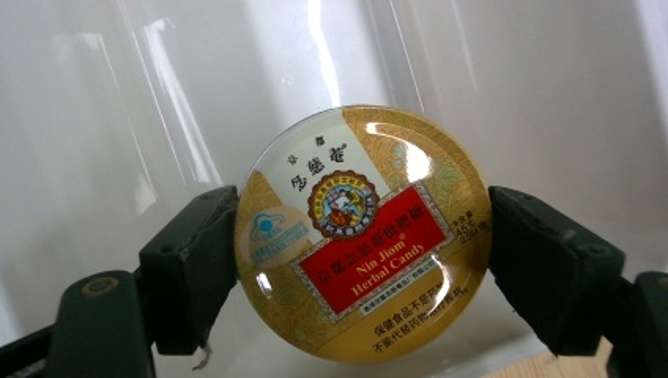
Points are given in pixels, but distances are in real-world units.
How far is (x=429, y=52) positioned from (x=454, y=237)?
0.541 feet

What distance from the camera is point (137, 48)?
189 millimetres

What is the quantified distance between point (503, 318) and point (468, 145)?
119 millimetres

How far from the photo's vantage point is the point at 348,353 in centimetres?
8.5

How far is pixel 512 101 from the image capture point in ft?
0.729

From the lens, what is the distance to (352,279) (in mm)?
81

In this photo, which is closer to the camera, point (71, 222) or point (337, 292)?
point (337, 292)

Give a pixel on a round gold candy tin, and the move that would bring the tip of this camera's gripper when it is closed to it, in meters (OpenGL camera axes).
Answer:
(363,237), offset (-0.002, -0.005, 0.032)

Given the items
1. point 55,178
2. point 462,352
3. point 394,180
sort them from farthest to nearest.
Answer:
1. point 462,352
2. point 55,178
3. point 394,180

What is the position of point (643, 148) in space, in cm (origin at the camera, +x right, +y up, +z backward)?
(21.5, 2.8, -23.6)

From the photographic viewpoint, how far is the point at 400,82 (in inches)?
8.30

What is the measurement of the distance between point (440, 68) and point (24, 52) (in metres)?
0.233

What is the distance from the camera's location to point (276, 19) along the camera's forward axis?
0.199 meters

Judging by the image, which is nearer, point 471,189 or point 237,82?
point 471,189

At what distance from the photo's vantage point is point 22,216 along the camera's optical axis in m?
0.183

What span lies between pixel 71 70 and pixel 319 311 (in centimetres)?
19.5

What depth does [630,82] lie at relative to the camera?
228 mm

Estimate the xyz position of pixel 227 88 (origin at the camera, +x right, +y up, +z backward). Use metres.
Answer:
(-0.061, 0.057, -0.196)
